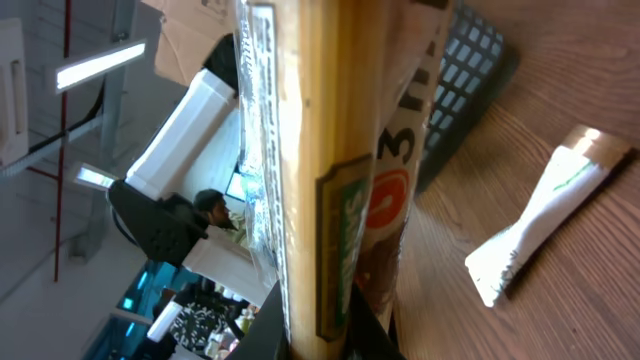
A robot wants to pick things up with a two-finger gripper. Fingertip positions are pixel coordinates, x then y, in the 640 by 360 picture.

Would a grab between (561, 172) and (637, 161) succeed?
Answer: No

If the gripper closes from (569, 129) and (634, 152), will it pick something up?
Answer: No

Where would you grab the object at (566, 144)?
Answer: [[502, 228], [549, 264]]

